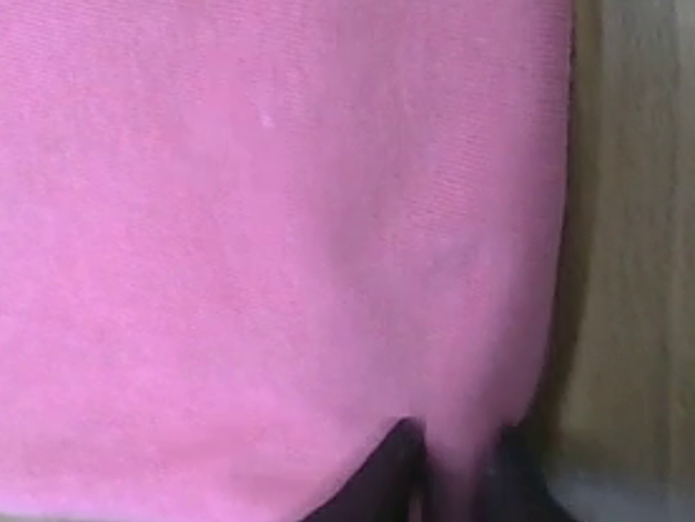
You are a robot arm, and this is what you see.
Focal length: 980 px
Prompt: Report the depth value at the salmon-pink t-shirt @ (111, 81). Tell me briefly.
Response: The camera sees the salmon-pink t-shirt @ (111, 81) at a depth of 16.0 cm.

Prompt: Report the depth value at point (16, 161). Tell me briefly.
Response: The camera sees point (16, 161) at a depth of 17.5 cm.

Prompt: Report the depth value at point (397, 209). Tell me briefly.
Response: The camera sees point (397, 209) at a depth of 14.1 cm.

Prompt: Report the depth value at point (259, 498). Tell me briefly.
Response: The camera sees point (259, 498) at a depth of 17.1 cm.

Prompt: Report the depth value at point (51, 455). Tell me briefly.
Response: The camera sees point (51, 455) at a depth of 19.3 cm.

